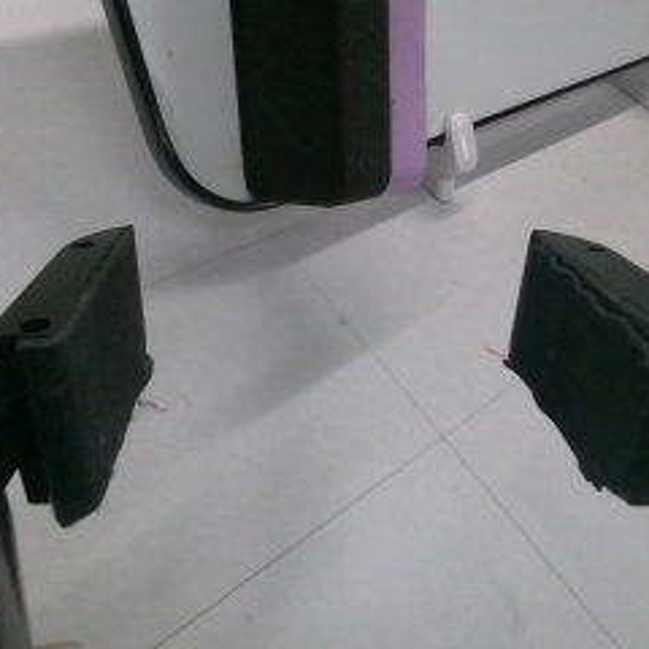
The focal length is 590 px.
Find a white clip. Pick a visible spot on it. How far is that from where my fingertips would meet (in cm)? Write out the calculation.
Where the fingertips would meet: pixel (320, 299), depth ≈ 10.8 cm
White clip: pixel (452, 160), depth ≈ 22.4 cm
Ahead = object depth - fingertip depth = 22.4 - 10.8 = 11.6 cm
Right of the fingertips ≈ 5.6 cm
Down from the fingertips ≈ -5.8 cm
Straight-line distance = √(ahead² + right² + down²) = √(11.6² + 5.6² + (-5.8)²) = 14.1 cm
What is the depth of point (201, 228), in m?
0.210
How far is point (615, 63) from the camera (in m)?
0.279
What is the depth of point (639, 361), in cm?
8.0
